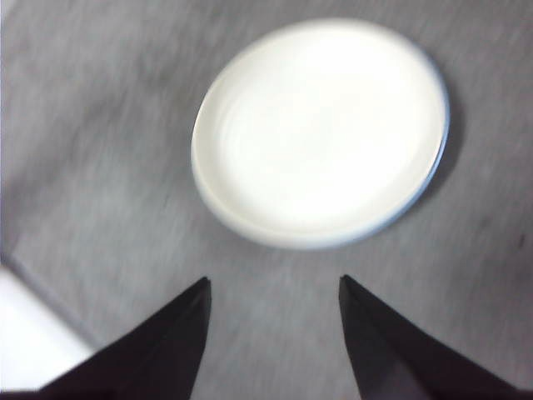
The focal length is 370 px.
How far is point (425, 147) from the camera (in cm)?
27.4
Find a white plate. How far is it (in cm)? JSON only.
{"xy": [321, 128], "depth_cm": 32.7}
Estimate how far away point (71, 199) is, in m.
0.422
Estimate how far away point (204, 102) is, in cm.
34.8
